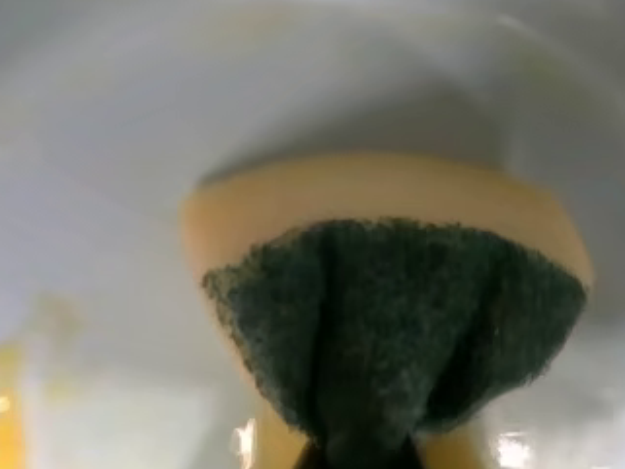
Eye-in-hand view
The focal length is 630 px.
The depth of the surface at column 534, row 111 is 104 millimetres.
The surface at column 497, row 26 is at a depth of 98 millimetres.
Between the surface at column 454, row 65 and the surface at column 409, row 298, the greater distance from the camera belongs to the surface at column 454, row 65.
The depth of the surface at column 162, row 419 is 111 millimetres.
Looking through the camera, the surface at column 228, row 41 is about 96 millimetres away.
In this image, the depth of the surface at column 571, row 180 is roughly 109 millimetres.
A string stretched from the surface at column 571, row 180 to the surface at column 497, row 26 would measure 31 millimetres.
